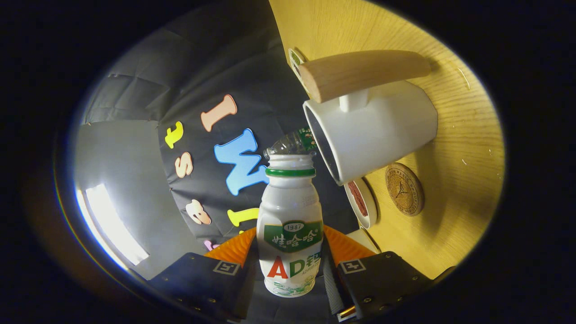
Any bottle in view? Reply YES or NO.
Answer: YES.
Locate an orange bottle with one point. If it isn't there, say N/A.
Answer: N/A
